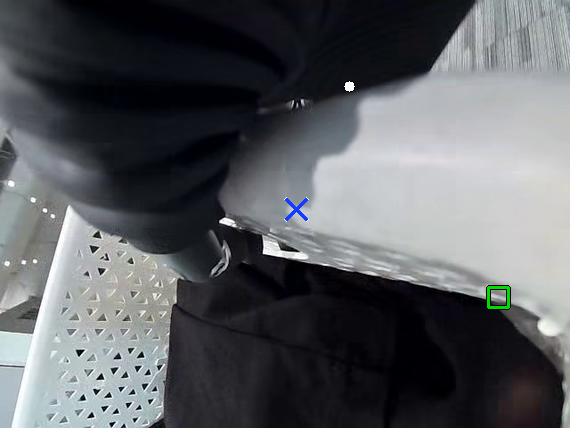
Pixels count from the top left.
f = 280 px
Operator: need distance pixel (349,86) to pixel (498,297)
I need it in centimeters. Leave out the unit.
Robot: 5.8
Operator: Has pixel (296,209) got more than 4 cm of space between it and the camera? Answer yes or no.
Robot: yes
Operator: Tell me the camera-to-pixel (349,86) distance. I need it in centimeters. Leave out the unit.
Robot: 6.0
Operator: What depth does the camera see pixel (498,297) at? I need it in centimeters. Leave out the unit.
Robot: 6.4
